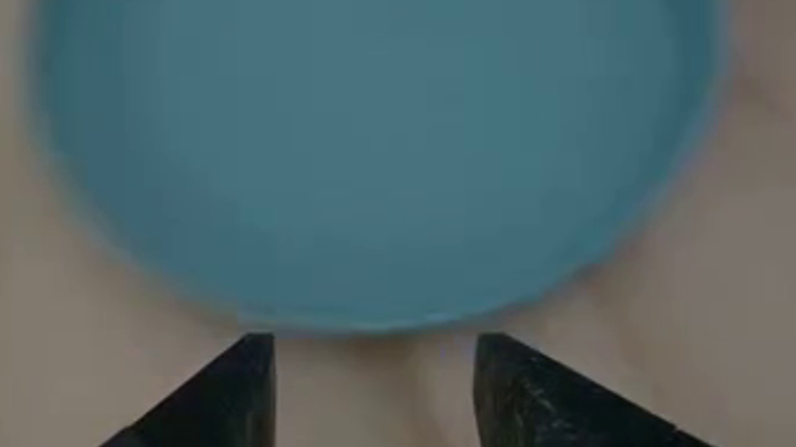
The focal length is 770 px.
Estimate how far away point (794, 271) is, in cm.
19.5
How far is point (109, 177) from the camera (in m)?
0.21
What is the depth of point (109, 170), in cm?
21.3
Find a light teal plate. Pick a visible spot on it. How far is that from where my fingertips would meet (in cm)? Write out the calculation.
Where the fingertips would meet: at (389, 375), depth ≈ 11.0 cm
Light teal plate: at (373, 57), depth ≈ 22.6 cm
Forward = object depth - fingertip depth = 22.6 - 11.0 = 11.6 cm
Right of the fingertips ≈ 0.6 cm
Down from the fingertips ≈ -7.4 cm
Total distance = sqrt(forward^2 + right^2 + down^2) = sqrt(11.6^2 + 0.6^2 + (-7.4)^2) = 13.8 cm
